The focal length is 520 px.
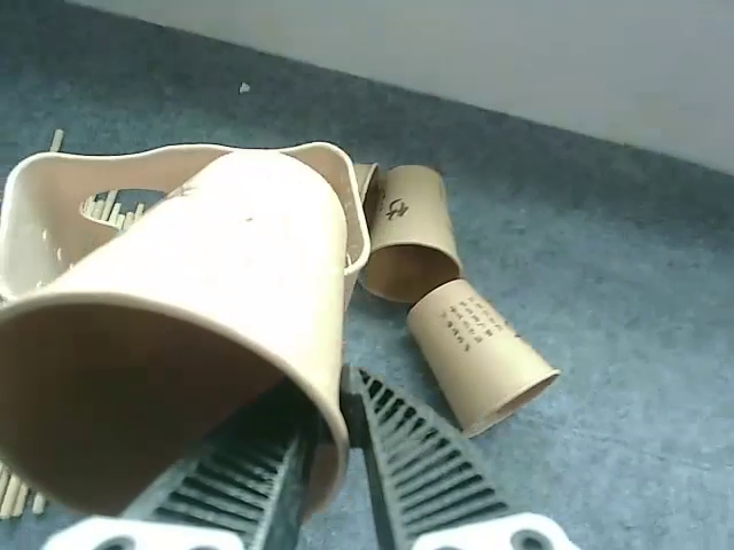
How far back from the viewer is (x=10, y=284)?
21.3cm

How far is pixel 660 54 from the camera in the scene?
0.445 metres

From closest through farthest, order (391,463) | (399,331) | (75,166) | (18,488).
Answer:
(391,463), (75,166), (18,488), (399,331)

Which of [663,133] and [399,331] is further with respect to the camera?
[663,133]

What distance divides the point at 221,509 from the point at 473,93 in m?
0.488

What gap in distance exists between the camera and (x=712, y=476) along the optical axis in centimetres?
36.2

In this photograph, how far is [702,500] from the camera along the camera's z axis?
353 mm

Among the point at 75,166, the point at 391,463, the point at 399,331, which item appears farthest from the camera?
the point at 399,331

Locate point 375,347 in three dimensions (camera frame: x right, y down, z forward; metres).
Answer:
(-0.003, 0.052, 0.371)

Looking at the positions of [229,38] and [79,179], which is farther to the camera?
[229,38]

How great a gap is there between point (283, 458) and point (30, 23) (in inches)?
21.82

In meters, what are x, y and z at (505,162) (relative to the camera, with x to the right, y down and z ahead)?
(0.118, -0.106, 0.485)

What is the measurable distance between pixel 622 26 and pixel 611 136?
0.404 ft

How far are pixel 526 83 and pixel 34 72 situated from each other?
438 mm

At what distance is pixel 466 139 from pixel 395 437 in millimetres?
431

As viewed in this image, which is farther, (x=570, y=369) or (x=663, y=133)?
(x=663, y=133)

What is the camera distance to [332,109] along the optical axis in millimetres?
482

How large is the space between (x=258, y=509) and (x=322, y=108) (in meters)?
0.444

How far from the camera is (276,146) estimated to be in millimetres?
450

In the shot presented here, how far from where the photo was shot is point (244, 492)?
0.086m

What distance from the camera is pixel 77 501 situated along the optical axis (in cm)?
11.8

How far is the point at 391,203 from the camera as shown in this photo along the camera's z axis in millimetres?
365

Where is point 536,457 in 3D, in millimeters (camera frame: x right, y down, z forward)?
(106, 123, 350)
